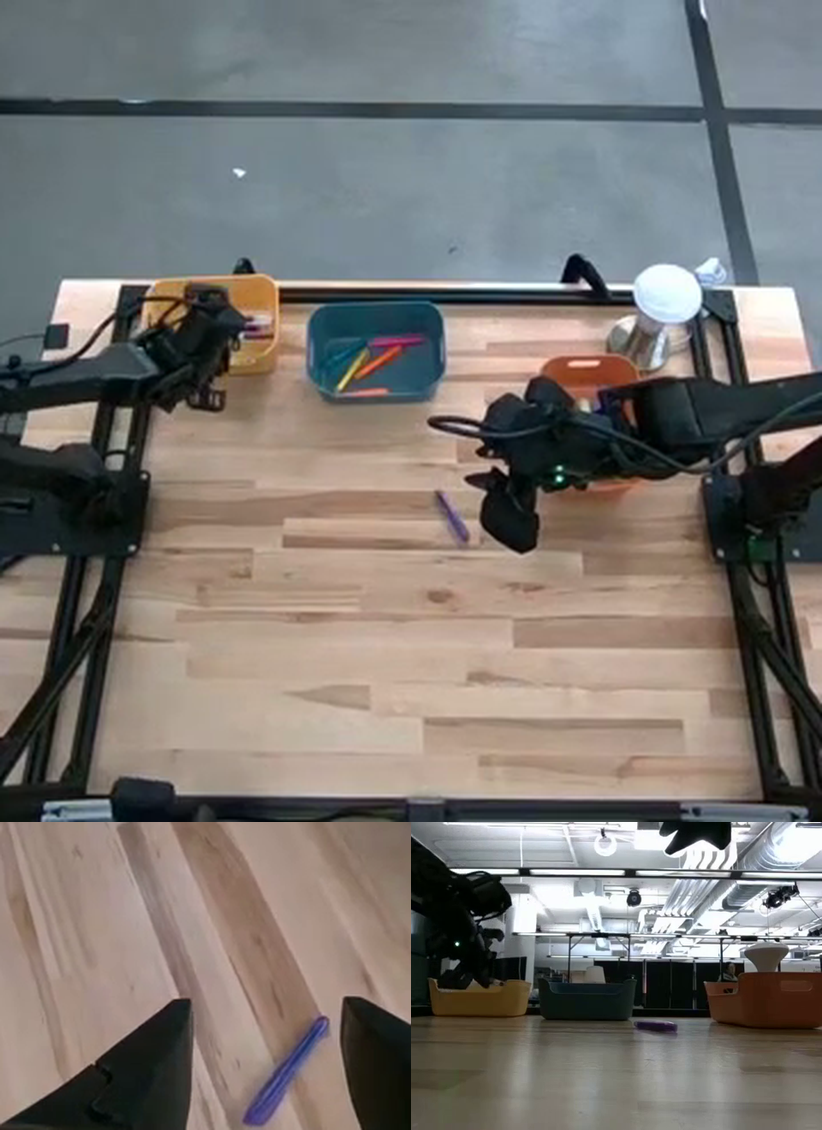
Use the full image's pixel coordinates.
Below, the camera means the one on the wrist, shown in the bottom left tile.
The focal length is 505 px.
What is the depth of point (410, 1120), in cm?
7.4
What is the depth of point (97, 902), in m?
0.407
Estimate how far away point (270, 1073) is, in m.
0.343
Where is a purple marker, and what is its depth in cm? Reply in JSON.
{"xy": [285, 1071], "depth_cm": 34.0}
